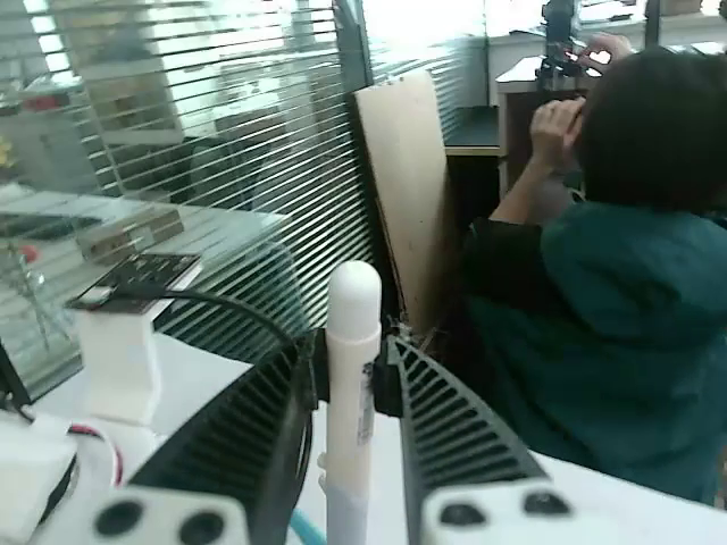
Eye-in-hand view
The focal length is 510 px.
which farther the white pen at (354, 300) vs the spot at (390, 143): spot at (390, 143)
